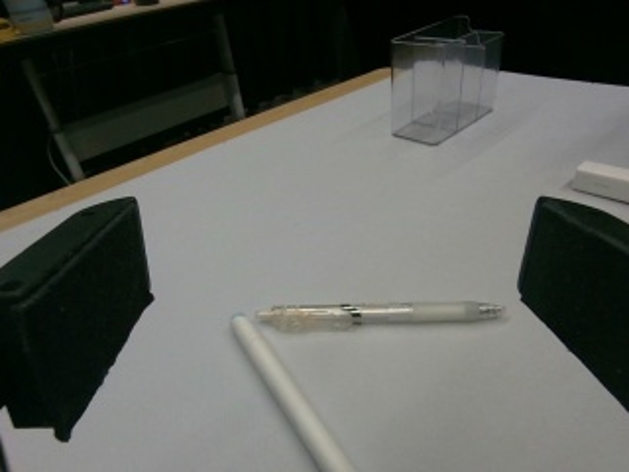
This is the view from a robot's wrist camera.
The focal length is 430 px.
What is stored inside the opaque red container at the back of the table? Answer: The container is clear, not red, and looks empty.
Judging by depth only, is the spot at column 551, row 351 nearer to the viewer than the spot at column 561, row 449? (yes/no) Answer: no
Please estimate how far the spot at column 561, row 449 lies from the white stick at column 291, row 400. Answer: ~0.125 meters
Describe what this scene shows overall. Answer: A pale tabletop with a light brown edge is seen between two dark gripper fingers. A clear pen and a white stick-like object lie in front, with a clear plastic divided container and a small white box farther back. The background is dark, with another table partly visible at the upper left.
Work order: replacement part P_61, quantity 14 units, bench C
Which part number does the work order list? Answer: The work order lists part number P_61.
